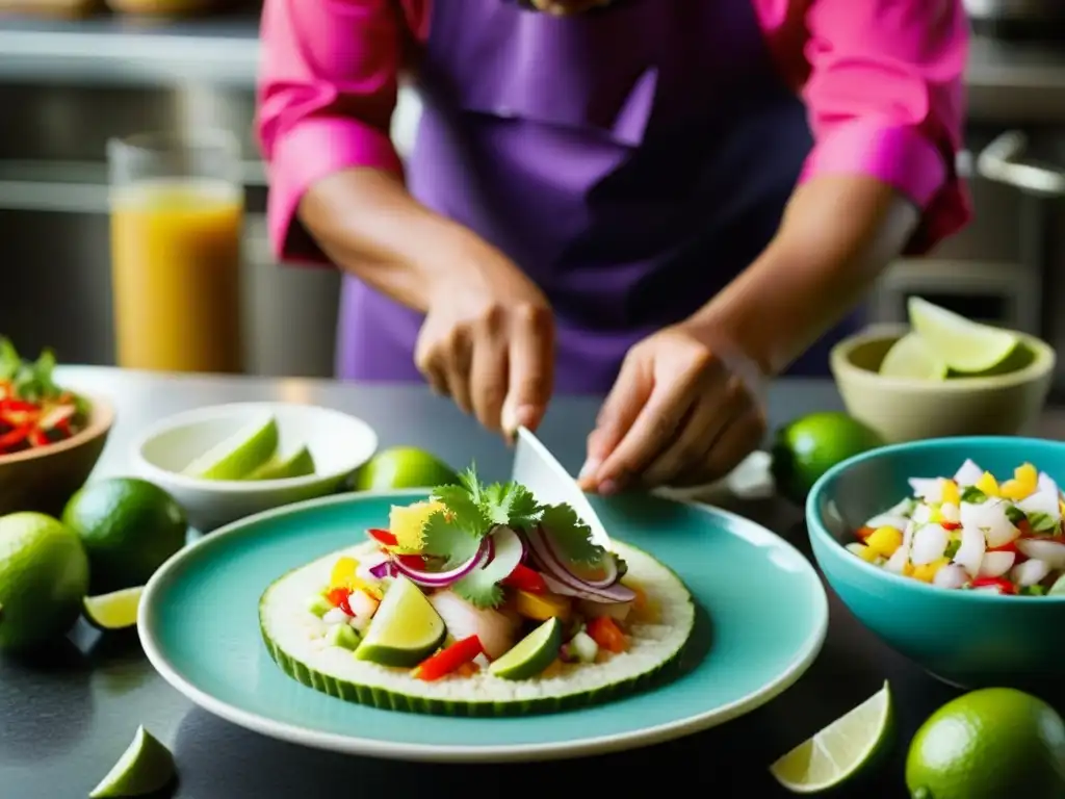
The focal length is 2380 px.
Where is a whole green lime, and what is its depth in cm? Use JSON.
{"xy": [126, 530], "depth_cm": 102.1}
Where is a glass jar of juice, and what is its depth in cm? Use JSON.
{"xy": [176, 251], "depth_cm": 195.2}
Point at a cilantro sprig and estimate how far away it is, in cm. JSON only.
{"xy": [488, 515], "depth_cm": 94.6}
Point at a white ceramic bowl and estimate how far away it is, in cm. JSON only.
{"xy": [252, 496], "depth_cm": 108.4}
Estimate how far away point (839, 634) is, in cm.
100.3
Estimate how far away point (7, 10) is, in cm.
224.7
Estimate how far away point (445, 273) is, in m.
1.206
